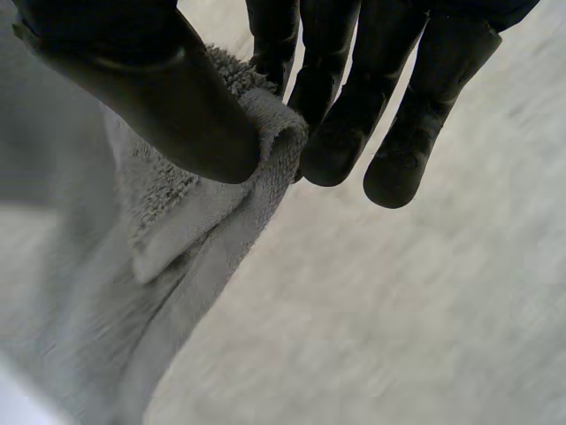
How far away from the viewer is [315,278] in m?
0.53

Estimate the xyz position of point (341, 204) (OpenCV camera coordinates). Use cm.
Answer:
(9.1, -0.7, 51.4)

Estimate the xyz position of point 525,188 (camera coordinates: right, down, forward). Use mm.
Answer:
(358, -31, 502)

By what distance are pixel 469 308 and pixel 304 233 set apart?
274 mm

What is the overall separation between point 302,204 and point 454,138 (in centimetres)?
23.8

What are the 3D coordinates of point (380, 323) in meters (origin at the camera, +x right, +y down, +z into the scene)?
(0.154, 0.174, 0.529)

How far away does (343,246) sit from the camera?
0.52m

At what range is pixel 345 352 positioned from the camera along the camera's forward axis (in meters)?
0.54

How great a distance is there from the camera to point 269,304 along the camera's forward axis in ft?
1.75

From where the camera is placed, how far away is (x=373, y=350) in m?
0.53

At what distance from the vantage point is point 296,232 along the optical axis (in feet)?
1.71

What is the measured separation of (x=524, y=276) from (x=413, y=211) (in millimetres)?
195

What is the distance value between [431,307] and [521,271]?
0.469 ft

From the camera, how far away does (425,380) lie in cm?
53.3

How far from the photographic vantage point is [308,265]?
1.722 ft

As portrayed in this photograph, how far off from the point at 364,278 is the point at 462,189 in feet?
0.64

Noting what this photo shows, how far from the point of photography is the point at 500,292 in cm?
51.9

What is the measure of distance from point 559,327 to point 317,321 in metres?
0.36
